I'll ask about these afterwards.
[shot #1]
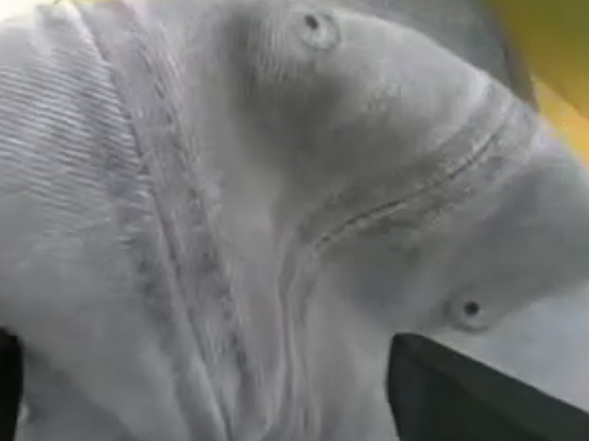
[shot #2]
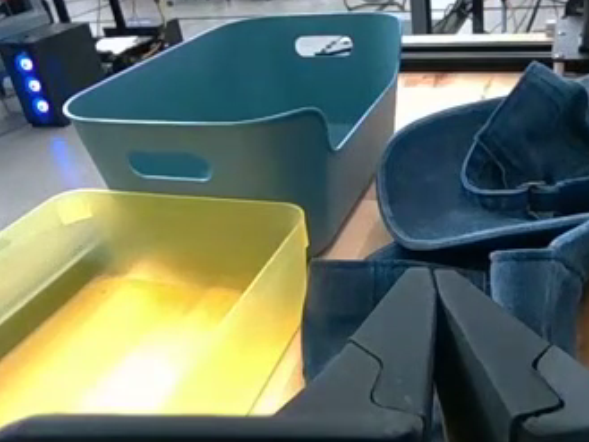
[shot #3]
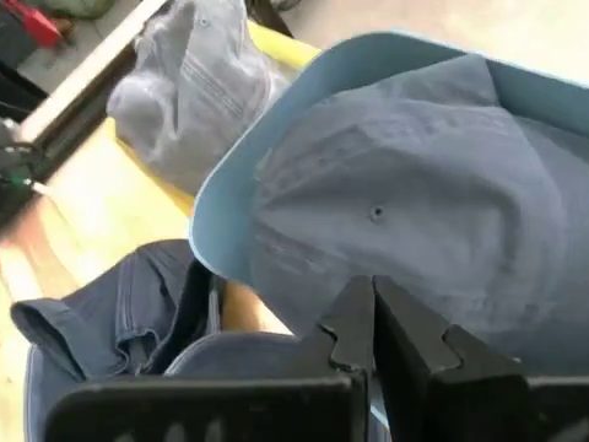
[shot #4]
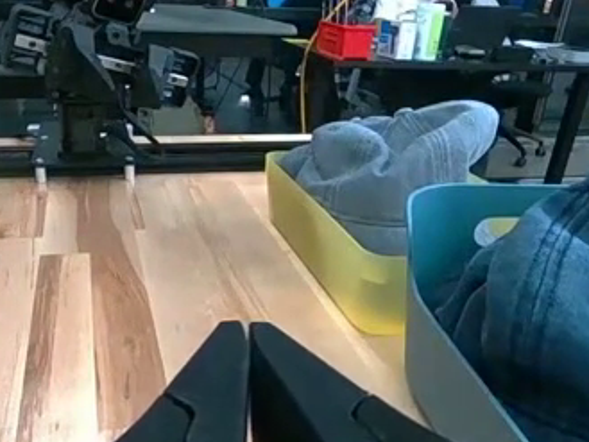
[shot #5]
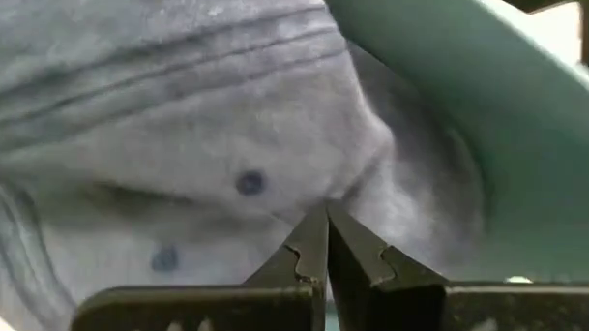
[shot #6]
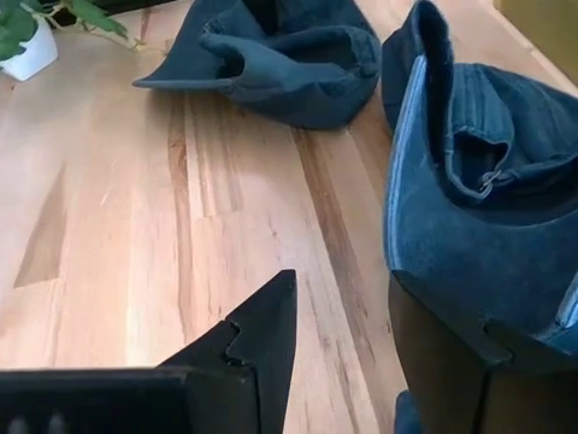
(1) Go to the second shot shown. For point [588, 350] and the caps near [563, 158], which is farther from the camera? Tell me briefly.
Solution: The caps near [563, 158], by depth.
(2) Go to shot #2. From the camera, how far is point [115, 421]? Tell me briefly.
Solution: I'd estimate 37 millimetres.
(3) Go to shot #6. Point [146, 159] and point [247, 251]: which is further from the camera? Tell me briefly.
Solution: Point [146, 159] lies farther out.
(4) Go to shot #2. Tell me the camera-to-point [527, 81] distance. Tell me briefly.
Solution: The camera is 419 millimetres from point [527, 81].
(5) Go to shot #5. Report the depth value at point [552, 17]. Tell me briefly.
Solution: Estimated at 182 millimetres.
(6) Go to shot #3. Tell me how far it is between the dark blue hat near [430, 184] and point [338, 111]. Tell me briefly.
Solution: Looks like 56 millimetres.
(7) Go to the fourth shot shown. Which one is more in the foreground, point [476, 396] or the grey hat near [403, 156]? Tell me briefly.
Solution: Looks like point [476, 396].
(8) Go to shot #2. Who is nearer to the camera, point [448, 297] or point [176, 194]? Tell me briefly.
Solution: Looks like point [448, 297].
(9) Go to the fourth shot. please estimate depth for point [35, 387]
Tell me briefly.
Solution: 332 millimetres.
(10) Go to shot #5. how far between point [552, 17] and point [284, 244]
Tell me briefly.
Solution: They're about 217 millimetres apart.
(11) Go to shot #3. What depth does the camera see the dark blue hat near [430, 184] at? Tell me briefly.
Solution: I'd say 166 millimetres.
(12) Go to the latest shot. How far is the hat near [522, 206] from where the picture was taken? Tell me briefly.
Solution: Somewhere near 235 millimetres.
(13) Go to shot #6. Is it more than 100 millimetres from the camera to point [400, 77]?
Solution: yes
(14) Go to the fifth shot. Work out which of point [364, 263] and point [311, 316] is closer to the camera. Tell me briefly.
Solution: Point [311, 316] is closer to the camera.
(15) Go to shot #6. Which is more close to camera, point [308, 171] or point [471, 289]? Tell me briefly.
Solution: Closer: point [471, 289]
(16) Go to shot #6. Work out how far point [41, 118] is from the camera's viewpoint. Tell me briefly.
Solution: About 387 millimetres from the camera.
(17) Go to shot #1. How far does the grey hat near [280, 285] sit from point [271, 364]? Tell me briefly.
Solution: That's roughly 13 millimetres.
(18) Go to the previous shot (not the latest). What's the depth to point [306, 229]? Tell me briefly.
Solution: Looks like 84 millimetres.
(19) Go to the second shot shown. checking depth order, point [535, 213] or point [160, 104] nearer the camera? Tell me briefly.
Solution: Point [535, 213], it seems.
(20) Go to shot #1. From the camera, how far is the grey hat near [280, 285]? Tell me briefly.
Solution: Somewhere near 113 millimetres.
